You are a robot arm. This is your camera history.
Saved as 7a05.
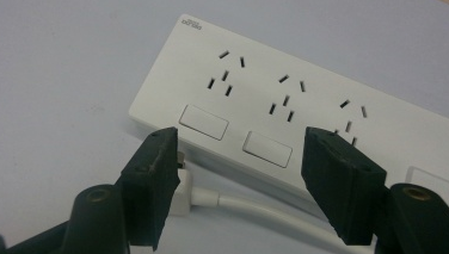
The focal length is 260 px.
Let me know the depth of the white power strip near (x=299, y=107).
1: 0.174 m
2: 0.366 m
1

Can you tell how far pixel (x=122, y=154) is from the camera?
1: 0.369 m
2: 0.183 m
2

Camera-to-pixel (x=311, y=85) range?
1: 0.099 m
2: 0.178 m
2

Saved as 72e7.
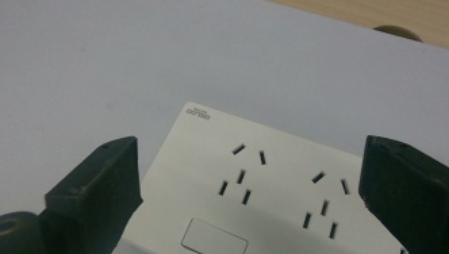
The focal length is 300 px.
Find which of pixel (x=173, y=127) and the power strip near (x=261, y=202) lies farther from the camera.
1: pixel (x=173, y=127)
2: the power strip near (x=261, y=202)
1

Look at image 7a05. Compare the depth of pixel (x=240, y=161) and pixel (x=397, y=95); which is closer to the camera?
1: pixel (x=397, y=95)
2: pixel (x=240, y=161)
2

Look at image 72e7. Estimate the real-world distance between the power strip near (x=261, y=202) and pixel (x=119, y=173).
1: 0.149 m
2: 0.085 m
2

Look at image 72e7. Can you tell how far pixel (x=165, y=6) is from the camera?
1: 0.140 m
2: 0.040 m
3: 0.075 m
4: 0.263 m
4

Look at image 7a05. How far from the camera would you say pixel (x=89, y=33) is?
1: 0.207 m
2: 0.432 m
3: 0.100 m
1

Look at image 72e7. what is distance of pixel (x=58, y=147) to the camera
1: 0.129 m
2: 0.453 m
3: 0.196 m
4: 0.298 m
3

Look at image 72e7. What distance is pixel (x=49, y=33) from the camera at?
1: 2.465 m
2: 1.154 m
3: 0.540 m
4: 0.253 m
4

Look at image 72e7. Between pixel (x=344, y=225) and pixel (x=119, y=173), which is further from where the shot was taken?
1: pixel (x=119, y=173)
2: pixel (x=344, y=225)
2

